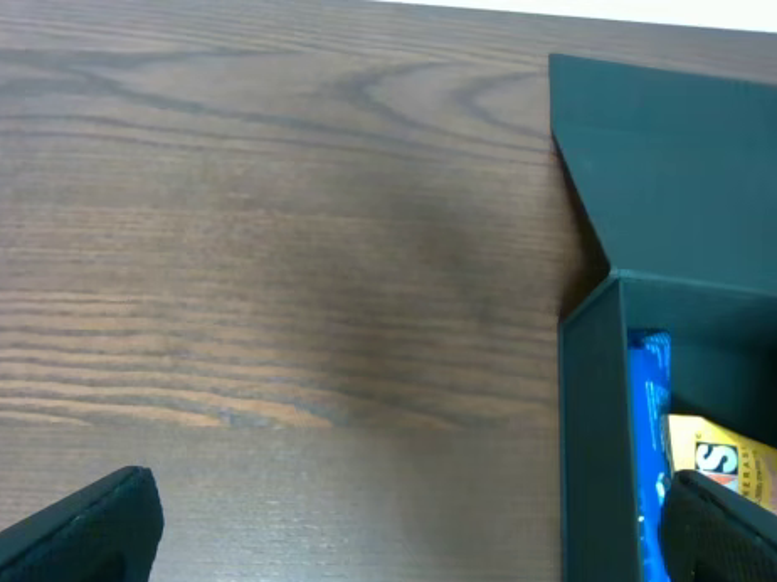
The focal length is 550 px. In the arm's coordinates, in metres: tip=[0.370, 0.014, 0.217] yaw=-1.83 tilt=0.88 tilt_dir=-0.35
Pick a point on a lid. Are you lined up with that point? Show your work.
Lid: at (713, 216)
Spot straight below the gripper: (360, 529)
Gap right in the image ≈ 0.217 m
Gap up in the image ≈ 0.185 m
Image right, in the arm's axes = (cos(yaw), sin(yaw)) = (cos(-1.83), sin(-1.83)) = (-0.256, -0.967)
Image up, in the arm's axes = (-sin(yaw), cos(yaw)) = (0.967, -0.256)
Move = gap right × image right + gap up × image up = 0.217 × (-0.256, -0.967) + 0.185 × (0.967, -0.256) = (0.123, -0.257) m
Target = tip + move = (0.370, 0.014) + (0.123, -0.257) = (0.493, -0.243) m
Distance to move = √(0.123² + (-0.257)²) = 0.285 m
Lined up (within 0.02 m)? 0.285 ≥ 0.02, so no
